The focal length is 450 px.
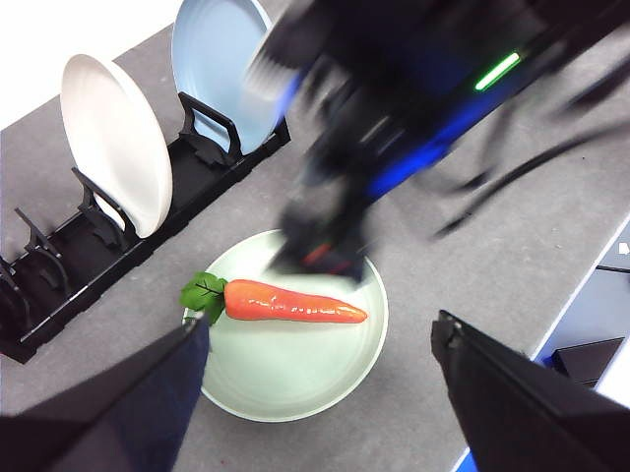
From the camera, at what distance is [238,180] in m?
0.56

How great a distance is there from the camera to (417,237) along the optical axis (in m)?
0.49

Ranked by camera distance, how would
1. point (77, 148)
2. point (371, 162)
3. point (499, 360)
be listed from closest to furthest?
point (499, 360), point (371, 162), point (77, 148)

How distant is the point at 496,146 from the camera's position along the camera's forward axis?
54.5 centimetres

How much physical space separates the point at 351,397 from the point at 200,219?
279 mm

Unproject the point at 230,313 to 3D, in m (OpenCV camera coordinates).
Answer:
(-0.090, 0.076, 0.441)

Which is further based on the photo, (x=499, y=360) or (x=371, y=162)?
(x=371, y=162)

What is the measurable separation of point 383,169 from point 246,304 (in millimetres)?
225

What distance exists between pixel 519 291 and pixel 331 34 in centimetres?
32.3

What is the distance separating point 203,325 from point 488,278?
1.249 ft

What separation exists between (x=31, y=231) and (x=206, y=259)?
207 mm

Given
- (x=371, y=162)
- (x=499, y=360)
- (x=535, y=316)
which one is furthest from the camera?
(x=535, y=316)

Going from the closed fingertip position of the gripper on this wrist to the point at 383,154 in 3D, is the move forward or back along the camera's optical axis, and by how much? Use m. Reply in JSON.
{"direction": "forward", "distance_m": 0.128}

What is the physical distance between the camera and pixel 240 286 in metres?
0.44

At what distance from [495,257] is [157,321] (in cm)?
35.8

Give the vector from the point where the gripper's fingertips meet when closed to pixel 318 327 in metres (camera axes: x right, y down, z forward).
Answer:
(-0.004, 0.063, 0.305)

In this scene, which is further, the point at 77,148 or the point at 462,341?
the point at 77,148

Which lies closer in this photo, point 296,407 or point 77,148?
point 296,407

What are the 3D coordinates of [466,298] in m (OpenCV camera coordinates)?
(0.141, 0.061, 0.440)

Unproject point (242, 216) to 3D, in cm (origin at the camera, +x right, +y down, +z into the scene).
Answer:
(-9.6, -2.4, 53.7)

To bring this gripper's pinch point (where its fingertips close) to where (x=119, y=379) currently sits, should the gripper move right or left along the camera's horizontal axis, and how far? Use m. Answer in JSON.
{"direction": "left", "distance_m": 0.041}

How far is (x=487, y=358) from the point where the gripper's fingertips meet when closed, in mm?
50

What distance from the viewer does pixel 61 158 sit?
0.64 meters

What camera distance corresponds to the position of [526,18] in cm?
19.8

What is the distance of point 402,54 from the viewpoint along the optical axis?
0.22 m

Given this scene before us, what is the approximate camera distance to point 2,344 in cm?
43.9

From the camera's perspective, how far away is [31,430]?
0.206ft
